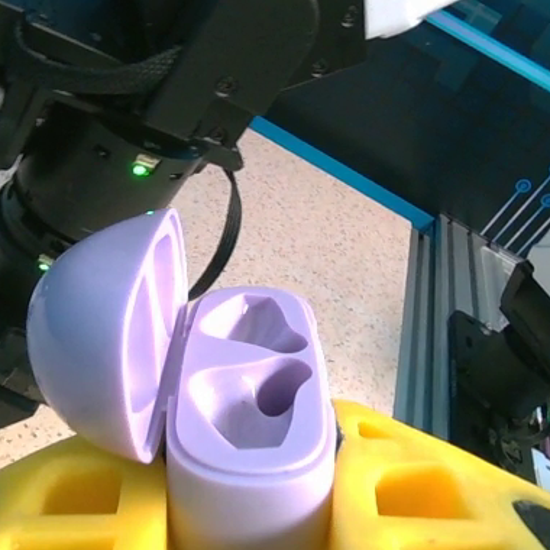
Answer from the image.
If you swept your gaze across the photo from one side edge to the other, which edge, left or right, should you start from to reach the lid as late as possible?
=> right
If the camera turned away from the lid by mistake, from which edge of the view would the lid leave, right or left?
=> left
